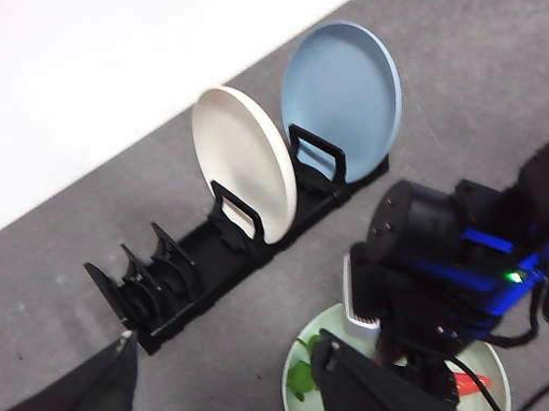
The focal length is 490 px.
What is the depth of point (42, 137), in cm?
80.2
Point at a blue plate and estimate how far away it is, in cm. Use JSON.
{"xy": [342, 82], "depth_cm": 62.9}
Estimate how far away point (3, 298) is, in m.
0.727
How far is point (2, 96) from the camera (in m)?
0.734
